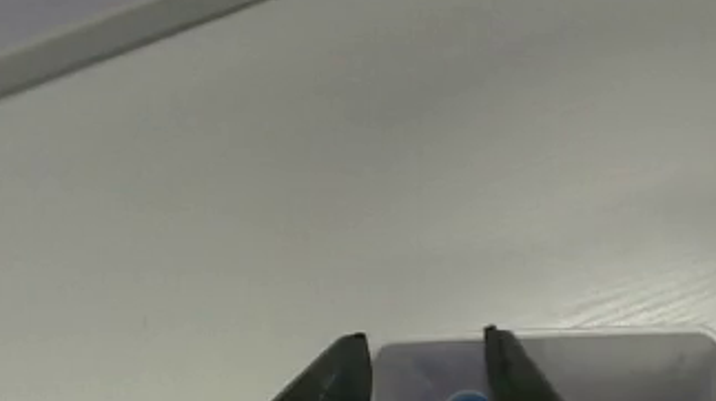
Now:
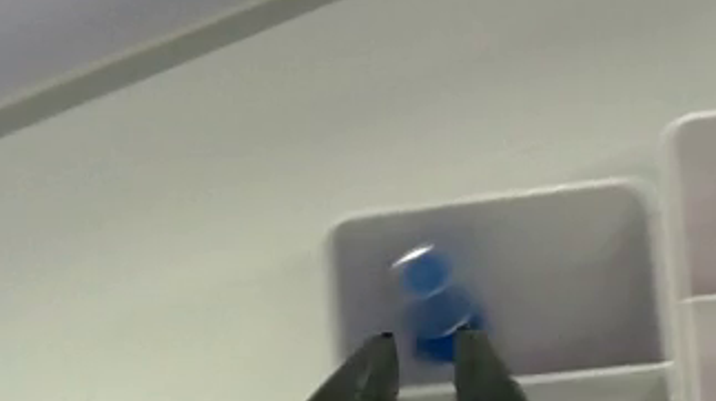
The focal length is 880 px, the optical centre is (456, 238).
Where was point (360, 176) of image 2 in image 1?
[387, 177]
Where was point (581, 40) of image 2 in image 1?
[634, 35]
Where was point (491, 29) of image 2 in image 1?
[534, 12]
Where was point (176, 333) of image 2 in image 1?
[192, 341]
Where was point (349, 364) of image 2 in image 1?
on the gripper
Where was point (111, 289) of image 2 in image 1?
[124, 285]
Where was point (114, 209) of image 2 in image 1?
[124, 194]
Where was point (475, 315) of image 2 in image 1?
out of view
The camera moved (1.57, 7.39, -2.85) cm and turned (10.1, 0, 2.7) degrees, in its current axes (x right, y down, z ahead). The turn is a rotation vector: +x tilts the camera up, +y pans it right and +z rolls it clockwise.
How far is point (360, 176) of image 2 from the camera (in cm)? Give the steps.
Same point in image 1: (387, 177)
Lens distortion: small
Without the rotation = (387, 177) rotated by (-10.1, 0, -2.7) degrees = (388, 336)
Disparity in y = 336 − 176 = 160 px
Pixels from centre = 336 − 238 = 98 px
Depth = (focal length × move down − pixels from centre × move ahead) ÷ disparity = (880 × 7.39 − 98 × (-2.85)) ÷ 160 = (6503.2 − (-279.3)) ÷ 160 = 6782.5 ÷ 160 = 42.4 cm
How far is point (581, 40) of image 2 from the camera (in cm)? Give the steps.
Same point in image 1: (634, 35)
Lens distortion: small
Without the rotation = (634, 35) rotated by (-10.1, 0, -2.7) degrees = (624, 186)
Disparity in y = 186 − 40 = 146 px
Pixels from centre = 186 − 238 = -52 px
Depth = (focal length × move down − pixels from centre × move ahead) ÷ disparity = (880 × 7.39 − (-52) × (-2.85)) ÷ 146 = (6503.2 − 148.2) ÷ 146 = 6355 ÷ 146 = 43.5 cm
